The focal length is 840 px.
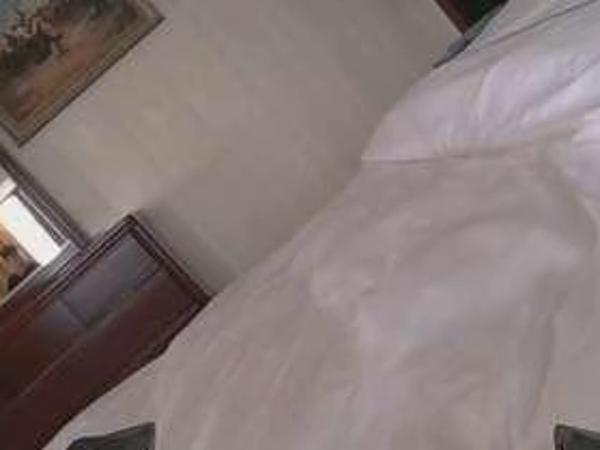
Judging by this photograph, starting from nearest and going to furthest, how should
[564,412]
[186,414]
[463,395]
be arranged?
[564,412], [463,395], [186,414]

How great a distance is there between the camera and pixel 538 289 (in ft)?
1.831

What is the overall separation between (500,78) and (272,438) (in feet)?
1.794

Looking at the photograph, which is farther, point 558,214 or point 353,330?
point 353,330

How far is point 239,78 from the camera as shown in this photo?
11.825 feet

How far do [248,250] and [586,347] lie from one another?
323.2 centimetres

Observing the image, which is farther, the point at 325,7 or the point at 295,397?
the point at 325,7

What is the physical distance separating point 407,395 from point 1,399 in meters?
2.792

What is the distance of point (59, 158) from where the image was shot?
3523 mm

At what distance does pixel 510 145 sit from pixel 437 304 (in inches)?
13.76

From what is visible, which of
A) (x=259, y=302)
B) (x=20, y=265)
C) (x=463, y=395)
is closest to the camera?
(x=463, y=395)

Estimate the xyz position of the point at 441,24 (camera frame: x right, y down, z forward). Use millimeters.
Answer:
(622, -872, 3693)

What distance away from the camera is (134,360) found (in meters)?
3.130

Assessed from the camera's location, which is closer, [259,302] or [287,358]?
[287,358]

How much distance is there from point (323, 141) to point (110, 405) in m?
2.331

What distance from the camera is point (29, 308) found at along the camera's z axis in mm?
3080

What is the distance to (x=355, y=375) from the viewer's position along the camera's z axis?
0.686 meters

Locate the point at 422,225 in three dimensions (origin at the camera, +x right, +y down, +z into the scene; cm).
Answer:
(13.0, 0.1, 89.0)

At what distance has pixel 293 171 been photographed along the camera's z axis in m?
3.644

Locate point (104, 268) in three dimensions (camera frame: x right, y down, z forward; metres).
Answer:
(-0.716, 0.161, 3.107)

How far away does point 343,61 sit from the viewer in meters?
3.653

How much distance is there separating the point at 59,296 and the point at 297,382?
2496 mm

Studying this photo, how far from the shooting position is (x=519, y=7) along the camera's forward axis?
53.29 inches
